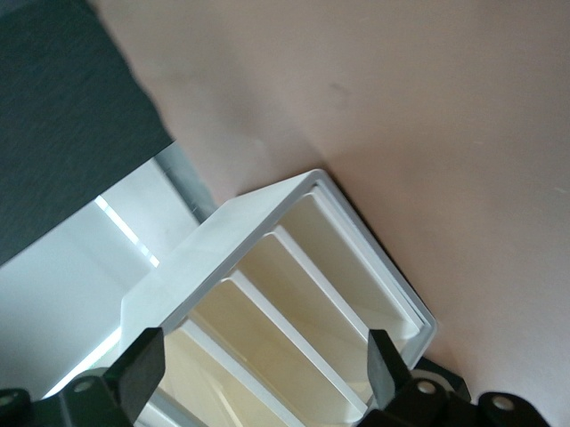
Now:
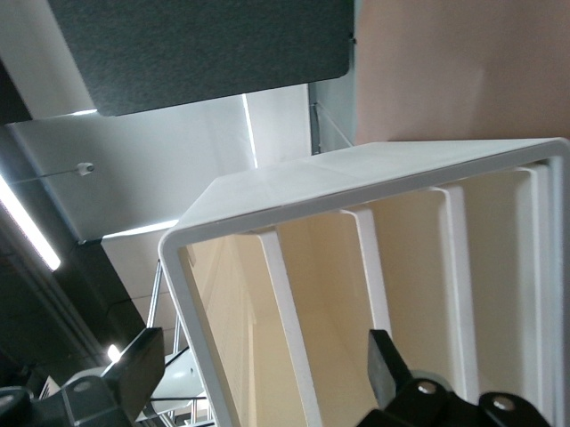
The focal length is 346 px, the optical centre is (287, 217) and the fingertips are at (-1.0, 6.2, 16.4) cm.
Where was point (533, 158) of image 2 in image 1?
[307, 187]
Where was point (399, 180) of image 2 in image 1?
[243, 242]
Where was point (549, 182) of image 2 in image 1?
[324, 194]
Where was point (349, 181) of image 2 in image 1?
[216, 260]
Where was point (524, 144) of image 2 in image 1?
[298, 182]
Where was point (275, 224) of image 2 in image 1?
[186, 314]
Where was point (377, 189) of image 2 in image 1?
[234, 256]
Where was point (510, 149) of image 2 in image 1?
[293, 188]
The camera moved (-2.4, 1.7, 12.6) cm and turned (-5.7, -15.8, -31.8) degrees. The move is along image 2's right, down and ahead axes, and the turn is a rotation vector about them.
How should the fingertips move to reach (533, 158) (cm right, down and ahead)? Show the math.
Match in image 1: (307, 187)
Lens distortion: small
Without the rotation = (307, 187) rotated by (5.7, 15.8, 31.8) degrees = (427, 194)
Shift in x = 427 - 533 = -106 px
Pixels from centre = 427 - 287 = 140 px
Depth = (focal length · move right - pixels from centre · move ahead) / shift = (346 · (-2.4) - 140 · 12.6) / (-106) = (-830.4 - 1764) / (-106) = -2594.4 / (-106) = 24.5 cm
Right of the camera ≈ 17.6 cm
Down from the camera ≈ -4.2 cm
Offset = (right, down, depth) - fingertips = (17.6, -4.2, 24.5) - (-1.0, 6.2, 16.4) = (18.6, -10.4, 8.1) cm
If I closed now, would that point be between the fingertips? no
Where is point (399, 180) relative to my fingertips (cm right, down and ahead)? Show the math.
Match in image 1: (243, 242)
Lens distortion: small
Without the rotation = (243, 242) rotated by (5.7, 15.8, 31.8) degrees = (337, 208)
Shift in x = 337 - 399 = -62 px
Pixels from centre = 337 - 287 = 50 px
Depth = (focal length · move right - pixels from centre · move ahead) / shift = (346 · (-2.4) - 50 · 12.6) / (-62) = (-830.4 - 630) / (-62) = -1460.4 / (-62) = 23.6 cm
Right of the camera = (x - centre x) · depth / focal length = (399 - 287) · 23.6 / 346 = 7.6 cm
Down from the camera = (y - centre y) · depth / focal length = (180 - 217) · 23.6 / 346 = -2.5 cm
Offset = (right, down, depth) - fingertips = (7.6, -2.5, 23.6) - (-1.0, 6.2, 16.4) = (8.6, -8.7, 7.2) cm
If I closed now, would that point be between the fingertips? no
